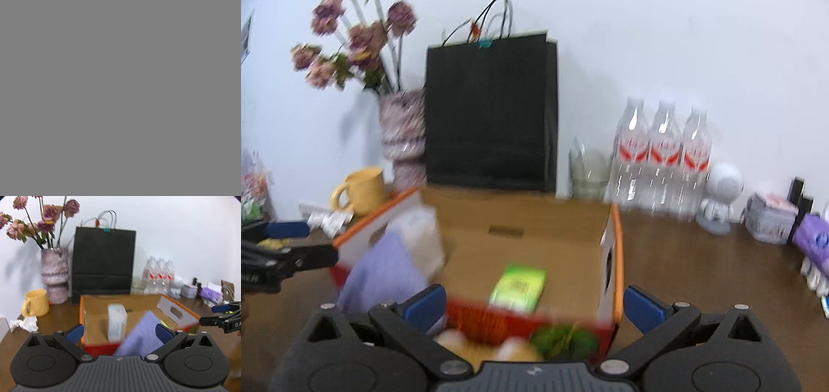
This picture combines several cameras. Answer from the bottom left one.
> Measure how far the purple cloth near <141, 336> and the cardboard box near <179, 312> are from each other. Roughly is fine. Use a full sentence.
Measured point to point, the purple cloth near <141, 336> and the cardboard box near <179, 312> are 25 cm apart.
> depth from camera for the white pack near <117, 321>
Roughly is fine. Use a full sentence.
The scene depth at the white pack near <117, 321> is 26 cm.
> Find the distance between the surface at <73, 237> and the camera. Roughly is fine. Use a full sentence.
From the viewpoint of this photo, the surface at <73, 237> is 46 cm away.
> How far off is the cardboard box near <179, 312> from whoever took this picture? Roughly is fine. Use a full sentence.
The range from the camera to the cardboard box near <179, 312> is 37 cm.
